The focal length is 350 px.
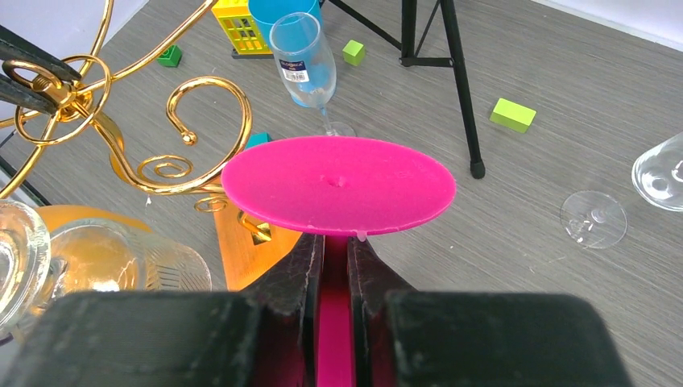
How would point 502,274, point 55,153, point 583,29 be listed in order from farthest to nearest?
1. point 55,153
2. point 583,29
3. point 502,274

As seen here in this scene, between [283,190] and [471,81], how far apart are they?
486 mm

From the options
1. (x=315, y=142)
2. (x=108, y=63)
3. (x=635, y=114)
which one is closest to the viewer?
(x=315, y=142)

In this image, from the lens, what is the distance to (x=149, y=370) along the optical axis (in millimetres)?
30

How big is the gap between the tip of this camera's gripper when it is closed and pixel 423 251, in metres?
0.318

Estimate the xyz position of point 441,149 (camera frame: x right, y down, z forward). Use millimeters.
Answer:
(137, -63, 486)

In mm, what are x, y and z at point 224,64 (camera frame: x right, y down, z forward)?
(-205, -224, 598)

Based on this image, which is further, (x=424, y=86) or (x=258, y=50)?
(x=258, y=50)

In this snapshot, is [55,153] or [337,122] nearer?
[337,122]

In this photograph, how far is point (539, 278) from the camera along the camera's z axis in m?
0.413

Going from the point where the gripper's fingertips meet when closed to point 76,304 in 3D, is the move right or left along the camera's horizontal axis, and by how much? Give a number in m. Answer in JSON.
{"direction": "left", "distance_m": 0.023}

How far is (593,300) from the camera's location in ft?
1.300

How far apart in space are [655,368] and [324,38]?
482 millimetres

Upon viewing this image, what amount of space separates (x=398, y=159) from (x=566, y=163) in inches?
16.64

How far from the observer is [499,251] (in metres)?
0.430

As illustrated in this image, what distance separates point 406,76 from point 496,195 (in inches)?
8.89

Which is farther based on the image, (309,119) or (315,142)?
(309,119)

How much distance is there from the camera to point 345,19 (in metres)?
0.591

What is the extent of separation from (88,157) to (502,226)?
651mm

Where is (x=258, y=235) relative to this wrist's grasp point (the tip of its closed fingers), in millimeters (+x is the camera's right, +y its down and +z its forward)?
(-108, 37, 307)

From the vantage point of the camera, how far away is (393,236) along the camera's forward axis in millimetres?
457

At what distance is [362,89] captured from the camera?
1.769 feet

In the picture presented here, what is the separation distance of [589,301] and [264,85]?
0.539m

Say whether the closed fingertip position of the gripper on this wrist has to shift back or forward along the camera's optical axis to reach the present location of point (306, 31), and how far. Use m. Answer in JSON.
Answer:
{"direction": "forward", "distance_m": 0.176}

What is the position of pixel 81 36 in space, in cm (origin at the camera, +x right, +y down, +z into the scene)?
(-52.3, -31.6, 68.9)

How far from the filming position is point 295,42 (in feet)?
1.082

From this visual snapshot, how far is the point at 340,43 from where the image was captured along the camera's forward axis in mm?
576
